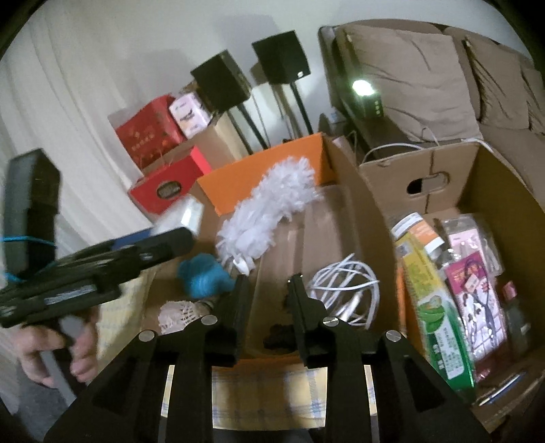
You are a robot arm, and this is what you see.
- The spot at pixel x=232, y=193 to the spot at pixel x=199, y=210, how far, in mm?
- 211 millimetres.
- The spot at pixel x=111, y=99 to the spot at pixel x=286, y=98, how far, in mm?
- 856 millimetres.
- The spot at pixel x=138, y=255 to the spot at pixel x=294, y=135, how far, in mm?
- 1103 millimetres.
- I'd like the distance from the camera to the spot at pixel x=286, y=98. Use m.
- 0.905 metres.
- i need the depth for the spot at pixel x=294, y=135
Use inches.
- 41.7 inches.
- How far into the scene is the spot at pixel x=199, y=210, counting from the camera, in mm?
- 169 millimetres.
